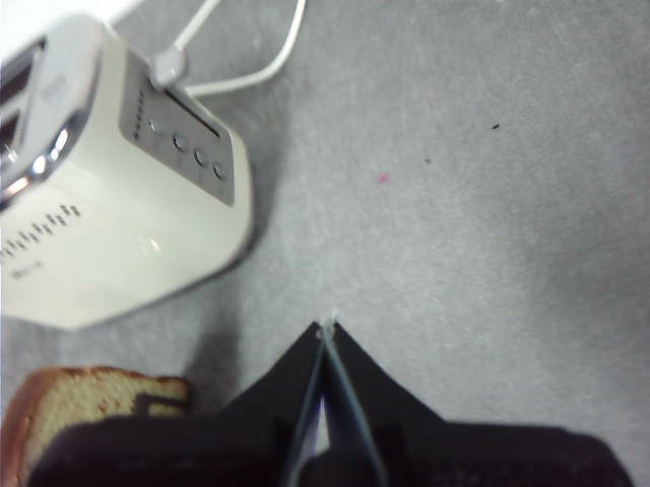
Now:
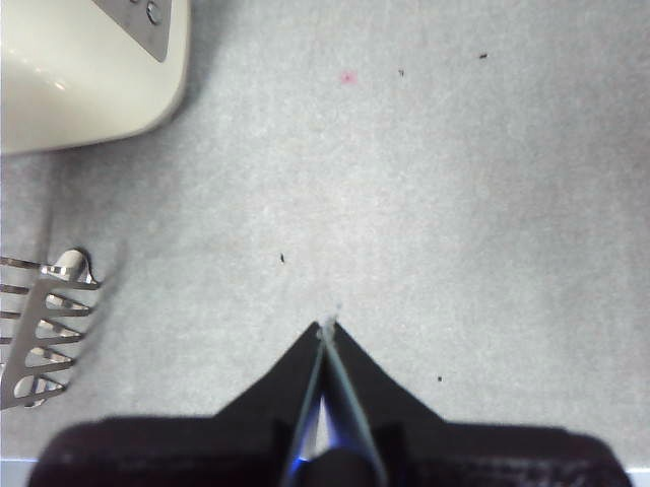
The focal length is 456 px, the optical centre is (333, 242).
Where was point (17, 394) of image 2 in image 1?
out of view
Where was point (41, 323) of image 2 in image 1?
hidden
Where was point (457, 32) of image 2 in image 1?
[467, 116]
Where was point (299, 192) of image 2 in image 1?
[360, 283]
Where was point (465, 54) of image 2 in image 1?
[479, 130]
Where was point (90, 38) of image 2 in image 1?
[173, 195]
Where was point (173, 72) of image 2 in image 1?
[241, 213]
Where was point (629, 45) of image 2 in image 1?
[628, 75]
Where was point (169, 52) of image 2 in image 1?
[236, 198]
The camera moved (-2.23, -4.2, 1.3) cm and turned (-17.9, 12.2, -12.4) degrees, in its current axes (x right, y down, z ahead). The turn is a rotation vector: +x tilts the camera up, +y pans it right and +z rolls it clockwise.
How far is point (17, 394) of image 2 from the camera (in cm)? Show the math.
Same point in image 1: out of view, so can't triangulate
Estimated depth ≈ 30.0 cm
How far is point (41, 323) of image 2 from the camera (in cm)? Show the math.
Same point in image 1: hidden, so can't triangulate
Estimated depth ≈ 32.1 cm
